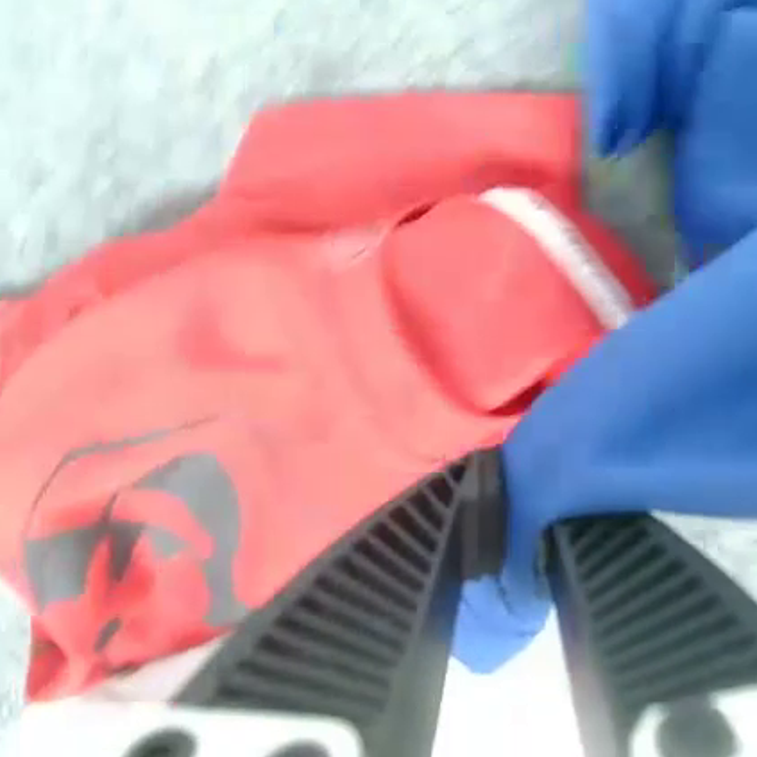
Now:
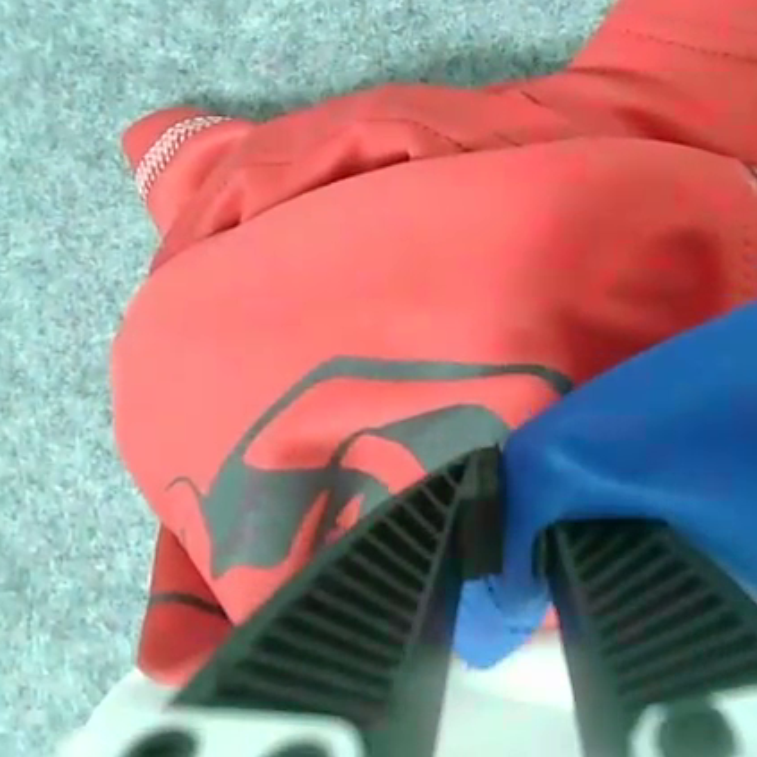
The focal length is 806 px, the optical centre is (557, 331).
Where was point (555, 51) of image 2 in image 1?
[221, 184]
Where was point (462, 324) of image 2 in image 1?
[148, 400]
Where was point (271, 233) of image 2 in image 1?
[25, 377]
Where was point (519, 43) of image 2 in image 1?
[196, 186]
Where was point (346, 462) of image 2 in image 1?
[113, 516]
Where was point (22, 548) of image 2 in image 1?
out of view
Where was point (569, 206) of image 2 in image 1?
[193, 302]
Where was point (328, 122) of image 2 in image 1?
[58, 288]
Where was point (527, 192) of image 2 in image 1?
[165, 300]
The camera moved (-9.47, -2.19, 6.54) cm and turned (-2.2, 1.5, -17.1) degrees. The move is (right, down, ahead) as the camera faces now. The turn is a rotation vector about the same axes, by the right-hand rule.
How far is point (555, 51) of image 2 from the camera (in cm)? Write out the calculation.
Same point in image 1: (221, 184)
Lens distortion: small
Without the rotation = (221, 184) rotated by (2.2, -1.5, 17.1) degrees = (257, 53)
Shift in x = 257 - 555 = -298 px
Pixels from centre = 257 - 557 = -300 px
Depth = (focal length * move right - pixels from centre * move ahead) / shift = (806 * (-9.47) - (-300) * 6.54) / (-298) = (-7632.82 - (-1962)) / (-298) = -5670.82 / (-298) = 19.0 cm
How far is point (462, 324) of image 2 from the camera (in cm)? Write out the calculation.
Same point in image 1: (148, 400)
Lens distortion: small
Without the rotation = (148, 400) rotated by (2.2, -1.5, 17.1) degrees = (124, 242)
Shift in x = 124 - 462 = -338 px
Pixels from centre = 124 - 557 = -433 px
Depth = (focal length * move right - pixels from centre * move ahead) / shift = (806 * (-9.47) - (-433) * 6.54) / (-338) = (-7632.82 - (-2831.82)) / (-338) = -4801 / (-338) = 14.2 cm
